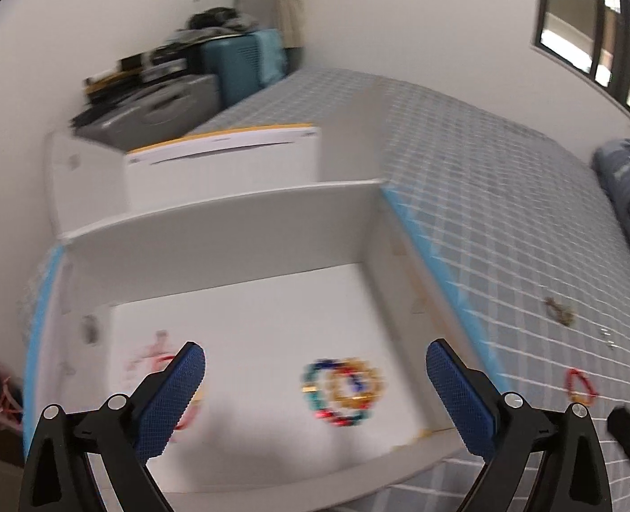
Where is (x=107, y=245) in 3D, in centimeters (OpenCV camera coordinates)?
(-20.1, -1.3, 21.3)

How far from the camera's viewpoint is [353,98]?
11.91 inches

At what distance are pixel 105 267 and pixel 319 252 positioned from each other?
0.789 feet

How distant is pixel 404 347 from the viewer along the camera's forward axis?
10.26 inches

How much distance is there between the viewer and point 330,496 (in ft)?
0.346

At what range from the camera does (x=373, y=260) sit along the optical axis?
31.0 centimetres

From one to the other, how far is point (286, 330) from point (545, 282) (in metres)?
0.436

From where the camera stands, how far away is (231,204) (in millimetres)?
231

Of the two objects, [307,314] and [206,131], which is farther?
[206,131]

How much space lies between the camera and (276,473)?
0.600 feet

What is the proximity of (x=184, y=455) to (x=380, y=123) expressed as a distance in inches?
14.65

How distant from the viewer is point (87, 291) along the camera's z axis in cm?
22.1

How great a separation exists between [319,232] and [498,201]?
47.8 centimetres

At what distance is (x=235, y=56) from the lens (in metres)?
0.724

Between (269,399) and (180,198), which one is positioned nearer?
(269,399)

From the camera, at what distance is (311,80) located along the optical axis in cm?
91.4

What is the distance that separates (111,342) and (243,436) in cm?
18.8

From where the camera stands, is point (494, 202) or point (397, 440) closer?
point (397, 440)

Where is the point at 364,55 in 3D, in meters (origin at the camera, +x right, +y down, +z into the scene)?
(0.208, -0.859, 0.934)

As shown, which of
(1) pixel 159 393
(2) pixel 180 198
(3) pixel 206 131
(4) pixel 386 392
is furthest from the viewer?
(3) pixel 206 131

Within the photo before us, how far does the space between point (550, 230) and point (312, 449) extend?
2.137 feet

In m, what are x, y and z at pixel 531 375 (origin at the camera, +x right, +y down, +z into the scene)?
(0.271, 0.144, 0.239)

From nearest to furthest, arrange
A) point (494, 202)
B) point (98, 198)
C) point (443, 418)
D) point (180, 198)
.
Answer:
point (443, 418) → point (98, 198) → point (180, 198) → point (494, 202)
